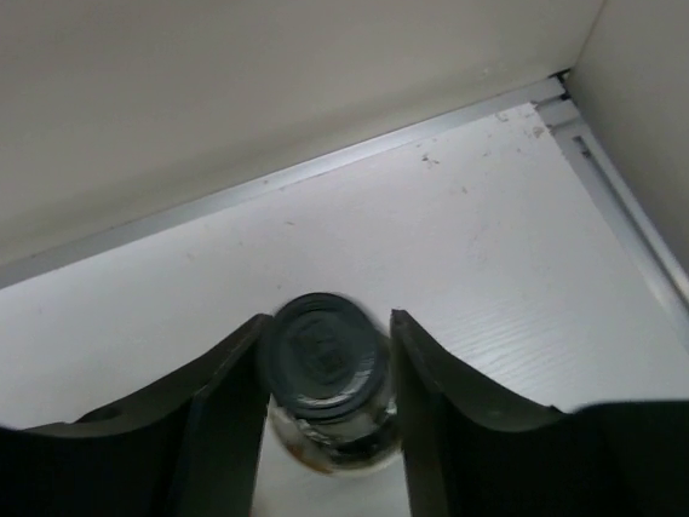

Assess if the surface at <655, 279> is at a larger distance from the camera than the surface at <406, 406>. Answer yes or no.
Yes.
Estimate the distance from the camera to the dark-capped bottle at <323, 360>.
116 mm.
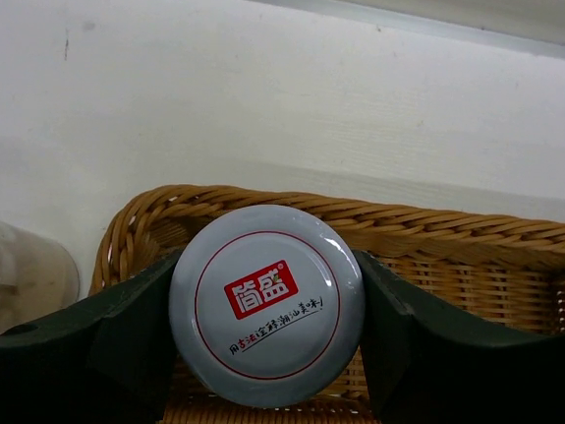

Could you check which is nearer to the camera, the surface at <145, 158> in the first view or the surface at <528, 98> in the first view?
The surface at <145, 158> in the first view.
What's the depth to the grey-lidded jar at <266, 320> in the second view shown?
113 mm.
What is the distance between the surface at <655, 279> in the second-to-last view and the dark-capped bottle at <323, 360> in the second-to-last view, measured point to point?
363 mm.
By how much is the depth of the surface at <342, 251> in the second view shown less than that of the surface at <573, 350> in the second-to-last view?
228 mm.
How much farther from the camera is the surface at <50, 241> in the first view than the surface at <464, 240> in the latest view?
226 mm.
